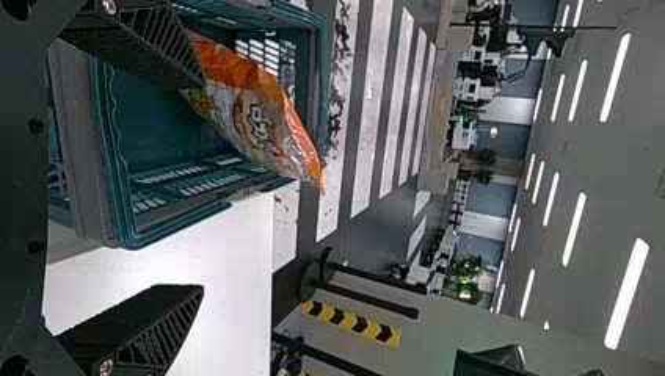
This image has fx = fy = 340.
(1) how much deeper in the frame is the point at x=488, y=21 than the point at x=563, y=278
Answer in a sentence.
Solution: The distance from the camera to the point at x=488, y=21 exceeds that to the point at x=563, y=278 by 2.18 m.
(2) Compared with the orange bag located at x=256, y=118, is the crate located at x=156, y=220 farther from the camera? True or false?
Solution: false
(3) How far back from the lens is the point at x=250, y=30? Answer in a sentence.
Solution: The distance from the camera to the point at x=250, y=30 is 0.48 m.
(4) Which is nearer to us in this shot, the point at x=416, y=169 or the point at x=497, y=220? Answer in a sentence.
Solution: Measured from the camera, the closer of the point at x=416, y=169 and the point at x=497, y=220 is the point at x=416, y=169.
(5) Which is at less depth: the point at x=501, y=224 or the point at x=345, y=307? Answer in a sentence.
Solution: In this photo, of the point at x=501, y=224 and the point at x=345, y=307, the one closer to the camera is the point at x=345, y=307.
(6) Determine the distance from the point at x=416, y=169 to the crate located at x=156, y=220. Answer in a sentence.
Solution: The crate located at x=156, y=220 lies at a distance from the point at x=416, y=169 of about 6.23 m.
